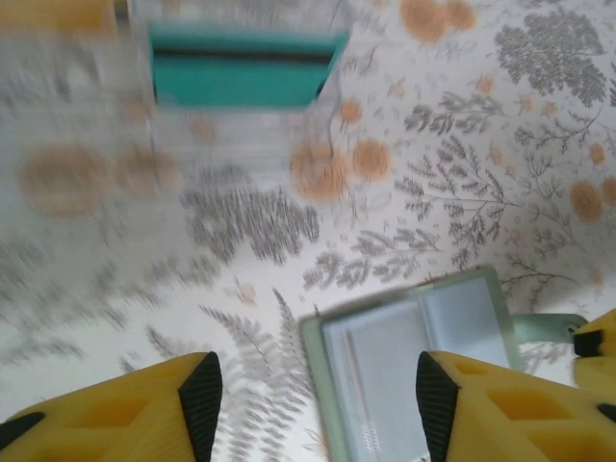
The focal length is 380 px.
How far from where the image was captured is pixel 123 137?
213mm

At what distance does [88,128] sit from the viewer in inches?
8.16

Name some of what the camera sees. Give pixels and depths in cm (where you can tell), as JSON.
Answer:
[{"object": "dark band", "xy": [242, 56]}, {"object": "holder", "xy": [377, 369], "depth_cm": 23.5}]

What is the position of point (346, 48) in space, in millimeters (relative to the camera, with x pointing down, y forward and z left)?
(-136, 277, -26)

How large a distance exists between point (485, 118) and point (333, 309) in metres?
0.210

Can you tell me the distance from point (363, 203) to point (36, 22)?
21.9 cm

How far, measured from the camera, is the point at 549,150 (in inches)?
13.11

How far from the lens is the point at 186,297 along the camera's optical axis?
0.209 metres

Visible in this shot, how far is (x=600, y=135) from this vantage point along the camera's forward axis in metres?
0.362

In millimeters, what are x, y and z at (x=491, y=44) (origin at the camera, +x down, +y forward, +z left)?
(-167, 332, -161)

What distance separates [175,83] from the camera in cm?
18.0

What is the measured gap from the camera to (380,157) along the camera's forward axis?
0.886 feet

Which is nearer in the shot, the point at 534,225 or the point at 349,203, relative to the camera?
the point at 349,203

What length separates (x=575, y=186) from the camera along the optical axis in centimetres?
33.7

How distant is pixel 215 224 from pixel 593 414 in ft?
0.636

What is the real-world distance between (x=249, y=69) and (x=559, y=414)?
176 mm

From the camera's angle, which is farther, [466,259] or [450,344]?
[466,259]

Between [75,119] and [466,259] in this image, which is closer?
[75,119]
